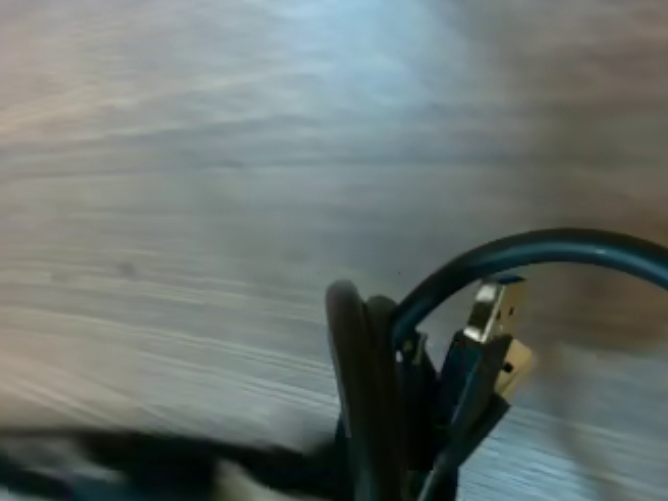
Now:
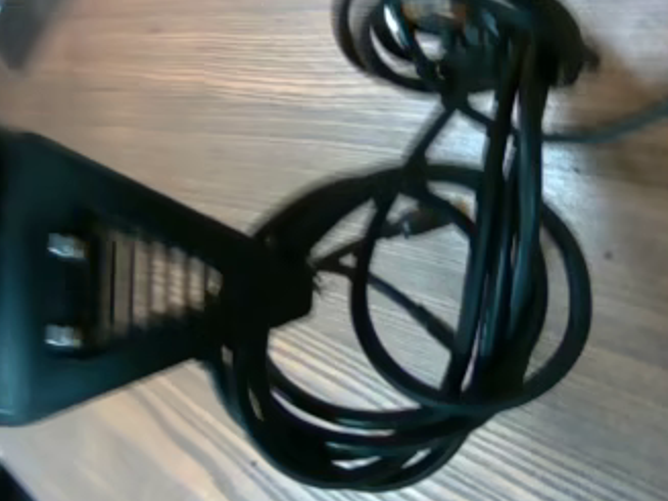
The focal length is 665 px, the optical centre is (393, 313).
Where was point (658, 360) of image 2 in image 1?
hidden
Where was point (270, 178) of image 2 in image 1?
[3, 231]
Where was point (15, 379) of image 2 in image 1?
out of view
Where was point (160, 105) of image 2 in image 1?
out of view
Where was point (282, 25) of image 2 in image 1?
out of view
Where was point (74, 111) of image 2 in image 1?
out of view
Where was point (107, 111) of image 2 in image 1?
out of view
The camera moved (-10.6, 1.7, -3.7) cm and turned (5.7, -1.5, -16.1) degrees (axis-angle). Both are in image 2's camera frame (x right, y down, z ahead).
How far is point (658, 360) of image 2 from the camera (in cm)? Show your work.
Same point in image 1: hidden, so can't triangulate
Depth ≈ 24.4 cm
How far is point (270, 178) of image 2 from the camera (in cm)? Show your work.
Same point in image 1: (3, 231)
Lens distortion: small
Corrected for the turn = (3, 231) rotated by (-5.7, 1.5, 16.1) degrees = (59, 198)
Shift in x = 59 - 270 = -211 px
Pixels from centre = 59 - 393 = -334 px
Depth = (focal length * move right - pixels from centre * move ahead) / shift = (665 * (-10.6) - (-334) * (-3.7)) / (-211) = (-7049 - 1235.8) / (-211) = -8284.8 / (-211) = 39.3 cm
